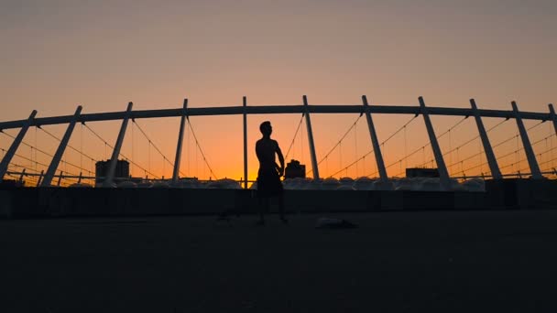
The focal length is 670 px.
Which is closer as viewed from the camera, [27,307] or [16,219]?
[27,307]

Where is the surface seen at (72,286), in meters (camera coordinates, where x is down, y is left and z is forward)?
(0.76, 1.20, 3.93)

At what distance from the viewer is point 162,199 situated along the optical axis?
59.2 ft

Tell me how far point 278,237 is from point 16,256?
9.79 ft

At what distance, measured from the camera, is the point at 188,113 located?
48.5 metres

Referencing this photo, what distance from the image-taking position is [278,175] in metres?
11.7

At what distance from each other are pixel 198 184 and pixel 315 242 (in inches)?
1378

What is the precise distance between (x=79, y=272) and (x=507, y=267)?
114 inches

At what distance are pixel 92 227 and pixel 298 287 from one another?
782 centimetres

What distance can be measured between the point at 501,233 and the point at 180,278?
481cm

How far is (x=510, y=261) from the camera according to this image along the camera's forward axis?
4.84 m

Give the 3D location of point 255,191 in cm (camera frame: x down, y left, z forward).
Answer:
(98, 65, 1864)

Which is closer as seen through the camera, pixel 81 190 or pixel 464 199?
pixel 81 190

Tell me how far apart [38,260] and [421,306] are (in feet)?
11.6

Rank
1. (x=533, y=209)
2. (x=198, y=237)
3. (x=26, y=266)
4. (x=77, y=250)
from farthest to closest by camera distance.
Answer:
(x=533, y=209) > (x=198, y=237) > (x=77, y=250) > (x=26, y=266)

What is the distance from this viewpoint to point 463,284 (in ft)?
12.3

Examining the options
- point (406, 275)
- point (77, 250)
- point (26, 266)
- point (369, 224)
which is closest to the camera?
point (406, 275)

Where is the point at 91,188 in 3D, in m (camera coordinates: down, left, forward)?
(0.84, 4.85, 17.44)

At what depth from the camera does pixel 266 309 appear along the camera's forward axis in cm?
308

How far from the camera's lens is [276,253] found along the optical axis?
568 centimetres

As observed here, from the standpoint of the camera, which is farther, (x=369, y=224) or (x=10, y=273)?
(x=369, y=224)

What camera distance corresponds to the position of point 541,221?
11.0 m

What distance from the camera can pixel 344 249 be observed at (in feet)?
19.5
